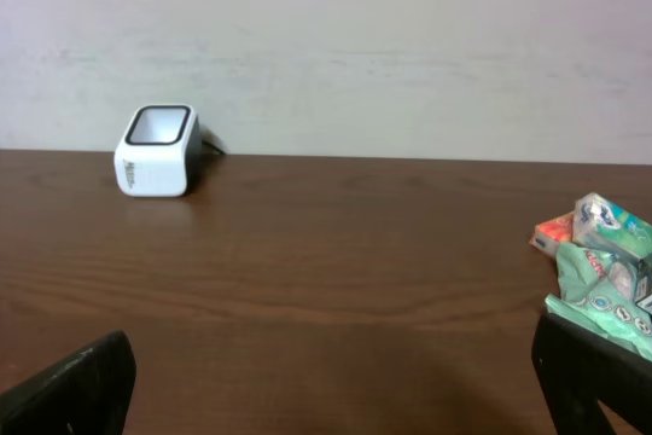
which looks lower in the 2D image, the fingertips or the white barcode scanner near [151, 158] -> In the 2D image, the fingertips appear lower than the white barcode scanner near [151, 158].
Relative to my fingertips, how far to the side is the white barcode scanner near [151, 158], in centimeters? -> Approximately 21 cm left.
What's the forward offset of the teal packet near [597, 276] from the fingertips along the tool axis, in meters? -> About 0.20 m, forward only.
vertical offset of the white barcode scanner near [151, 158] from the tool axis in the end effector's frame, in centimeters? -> Move 6 cm down.
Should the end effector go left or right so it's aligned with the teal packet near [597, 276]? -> From what I can see, right.
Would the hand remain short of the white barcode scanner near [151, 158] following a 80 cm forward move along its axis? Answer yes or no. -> no
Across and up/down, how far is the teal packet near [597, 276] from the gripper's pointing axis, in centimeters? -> The gripper should go 22 cm right and 11 cm down.
